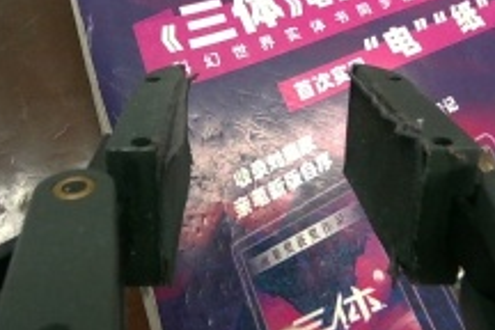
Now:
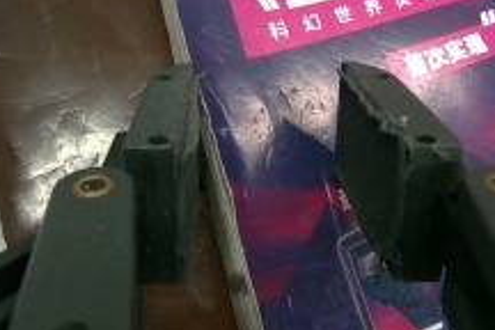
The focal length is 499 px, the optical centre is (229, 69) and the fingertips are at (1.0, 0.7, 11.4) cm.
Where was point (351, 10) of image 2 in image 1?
[247, 47]
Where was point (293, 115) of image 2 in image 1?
[196, 139]
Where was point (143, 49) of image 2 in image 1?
[66, 95]
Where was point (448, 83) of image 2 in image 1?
[332, 103]
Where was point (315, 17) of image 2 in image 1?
[214, 55]
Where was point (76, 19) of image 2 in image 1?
[6, 74]
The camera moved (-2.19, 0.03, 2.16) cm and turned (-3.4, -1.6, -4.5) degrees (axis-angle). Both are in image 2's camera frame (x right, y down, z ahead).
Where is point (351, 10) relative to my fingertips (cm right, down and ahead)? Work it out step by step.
In image 1: (247, 47)
Lens distortion: small
Corrected for the turn = (247, 47) rotated by (3.4, 1.6, 4.5) degrees = (264, 19)
Disparity in x = 264 − 351 = -87 px
Pixels from centre = 264 − 229 = 35 px
Depth = (focal length × move right − pixels from centre × move ahead) / disparity = (499 × (-2.19) − 35 × 2.16) / (-87) = (-1092.81 − 75.6) / (-87) = -1168.41 / (-87) = 13.4 cm
Right of the camera = (x − centre x) × depth / focal length = (351 − 229) × 13.4 / 499 = 3.3 cm
Down from the camera = (y − centre y) × depth / focal length = (10 − 69) × 13.4 / 499 = -1.6 cm
From the fingertips = (right, down, depth) − fingertips = (3.3, -1.6, 13.4) − (1.0, 0.7, 11.4) = (2.3, -2.3, 2.0) cm
Between the fingers? no
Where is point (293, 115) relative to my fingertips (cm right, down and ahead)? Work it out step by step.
In image 1: (196, 139)
Lens distortion: small
Corrected for the turn = (196, 139) rotated by (3.4, 1.6, 4.5) degrees = (206, 107)
Disparity in x = 206 − 293 = -87 px
Pixels from centre = 206 − 229 = -23 px
Depth = (focal length × move right − pixels from centre × move ahead) / disparity = (499 × (-2.19) − (-23) × 2.16) / (-87) = (-1092.81 − (-49.68)) / (-87) = -1043.13 / (-87) = 12.0 cm
Right of the camera = (x − centre x) × depth / focal length = (293 − 229) × 12.0 / 499 = 1.5 cm
Down from the camera = (y − centre y) × depth / focal length = (115 − 69) × 12.0 / 499 = 1.1 cm
From the fingertips = (right, down, depth) − fingertips = (1.5, 1.1, 12.0) − (1.0, 0.7, 11.4) = (0.5, 0.4, 0.6) cm
Between the fingers? maybe
